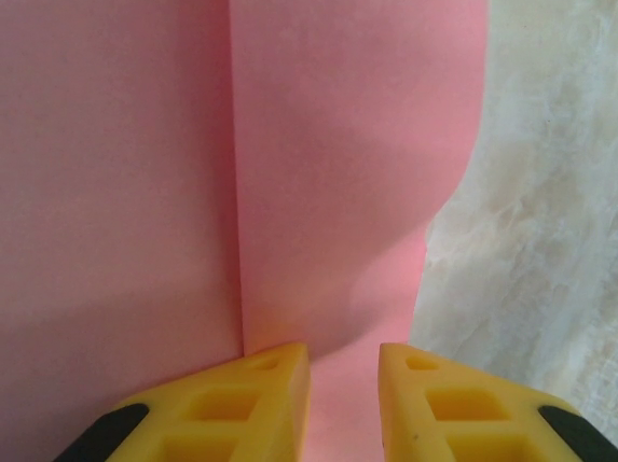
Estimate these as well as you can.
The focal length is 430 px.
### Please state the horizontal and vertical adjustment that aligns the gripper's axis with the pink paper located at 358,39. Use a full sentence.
To center the pink paper located at 358,39 on the tool axis, the gripper moves 0.1in right and 2.6in up.

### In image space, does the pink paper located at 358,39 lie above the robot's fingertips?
Yes.

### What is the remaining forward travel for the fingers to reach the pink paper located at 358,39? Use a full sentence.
The forward offset of the pink paper located at 358,39 from the gripper's fingertips along the approach axis is 0.6in.

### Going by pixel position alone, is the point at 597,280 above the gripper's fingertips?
Yes.

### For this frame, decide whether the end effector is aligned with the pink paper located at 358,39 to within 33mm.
no

